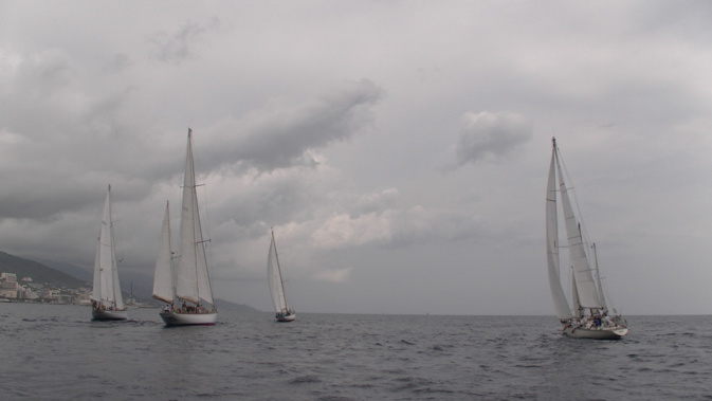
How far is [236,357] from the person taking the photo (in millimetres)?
34906

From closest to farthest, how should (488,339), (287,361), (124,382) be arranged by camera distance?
(124,382) < (287,361) < (488,339)

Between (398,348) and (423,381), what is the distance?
1910 cm

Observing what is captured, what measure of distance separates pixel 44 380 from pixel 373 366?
58.5 feet

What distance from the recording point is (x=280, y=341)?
50.2 metres

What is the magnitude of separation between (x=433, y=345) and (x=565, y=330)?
15.9 meters

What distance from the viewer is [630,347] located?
4731 cm

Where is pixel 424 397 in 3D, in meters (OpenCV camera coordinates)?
(3.01, 8.62, 22.11)

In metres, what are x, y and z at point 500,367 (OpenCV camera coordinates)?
(9.25, 10.67, 32.22)

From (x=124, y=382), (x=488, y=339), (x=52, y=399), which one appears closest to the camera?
(x=52, y=399)

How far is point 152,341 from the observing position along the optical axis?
147 feet

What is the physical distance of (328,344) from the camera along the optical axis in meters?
48.7

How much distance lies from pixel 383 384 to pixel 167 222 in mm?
54028

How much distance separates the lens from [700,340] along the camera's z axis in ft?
204

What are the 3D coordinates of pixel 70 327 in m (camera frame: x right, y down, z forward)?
(-35.21, 15.65, 62.25)

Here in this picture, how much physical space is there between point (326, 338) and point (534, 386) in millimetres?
35732

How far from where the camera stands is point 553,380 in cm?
2694

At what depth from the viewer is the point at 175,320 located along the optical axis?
61.5 metres

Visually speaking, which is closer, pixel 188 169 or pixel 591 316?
pixel 591 316

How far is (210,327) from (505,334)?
4087 centimetres

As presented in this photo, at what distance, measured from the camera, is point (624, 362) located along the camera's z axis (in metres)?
35.3

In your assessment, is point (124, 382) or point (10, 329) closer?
point (124, 382)

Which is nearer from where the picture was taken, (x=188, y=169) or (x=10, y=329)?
(x=10, y=329)
